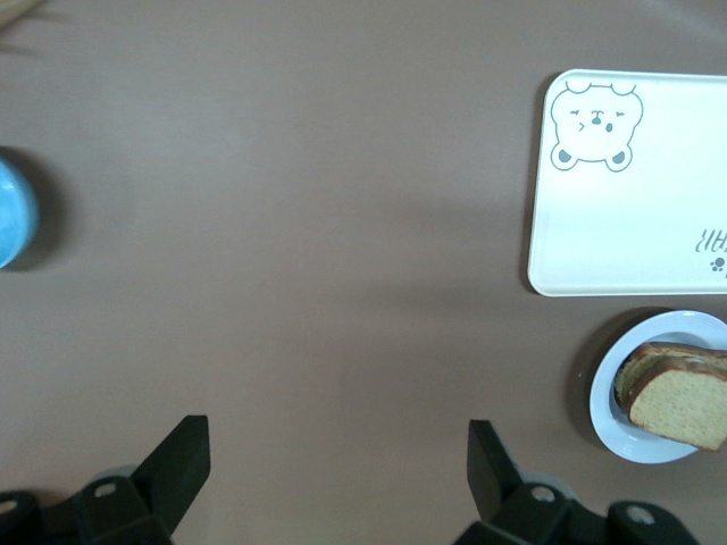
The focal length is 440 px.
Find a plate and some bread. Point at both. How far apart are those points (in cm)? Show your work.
Plate: pixel (693, 328), depth ≈ 56.2 cm
Bread: pixel (670, 385), depth ≈ 53.0 cm
Offset in the image plane ≈ 8.3 cm
Depth offset = 56.2 - 53.0 = 3.2 cm
Total distance = √(offset in the image plane² + depth offset²) = √(8.3² + 3.2²) = 8.9 cm
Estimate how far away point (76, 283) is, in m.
0.498
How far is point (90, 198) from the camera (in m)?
0.480
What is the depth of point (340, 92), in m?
0.483
